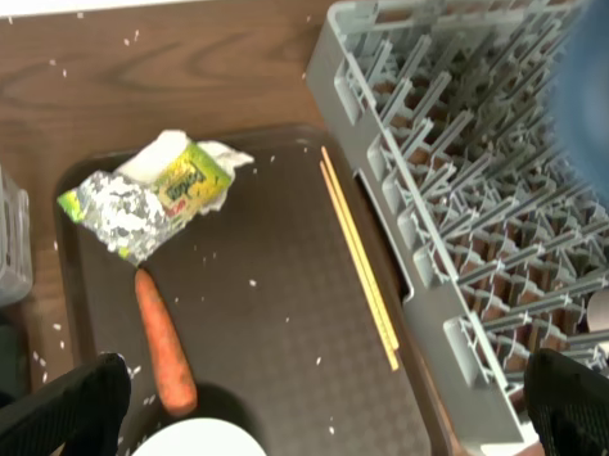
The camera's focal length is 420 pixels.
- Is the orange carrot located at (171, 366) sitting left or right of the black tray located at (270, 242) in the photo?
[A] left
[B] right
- A
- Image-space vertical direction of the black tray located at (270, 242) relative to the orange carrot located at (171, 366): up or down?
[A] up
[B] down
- A
